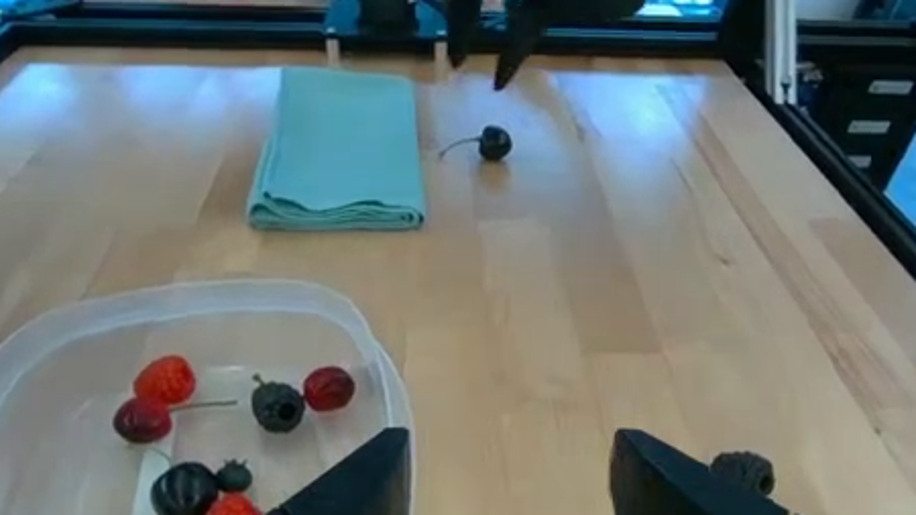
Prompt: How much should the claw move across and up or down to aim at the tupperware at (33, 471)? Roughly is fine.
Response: Left: 0.19m, down: 0.09m.

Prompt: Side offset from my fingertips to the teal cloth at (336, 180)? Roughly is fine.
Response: Left: 0.09m.

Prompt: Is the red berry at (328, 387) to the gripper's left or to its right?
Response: Left.

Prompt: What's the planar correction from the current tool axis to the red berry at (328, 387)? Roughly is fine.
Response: Left: 0.07m, down: 0.07m.

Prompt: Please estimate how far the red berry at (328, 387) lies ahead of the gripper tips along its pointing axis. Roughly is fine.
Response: About 0.19m.

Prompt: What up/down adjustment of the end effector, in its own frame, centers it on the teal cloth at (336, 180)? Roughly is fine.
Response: Up: 0.01m.

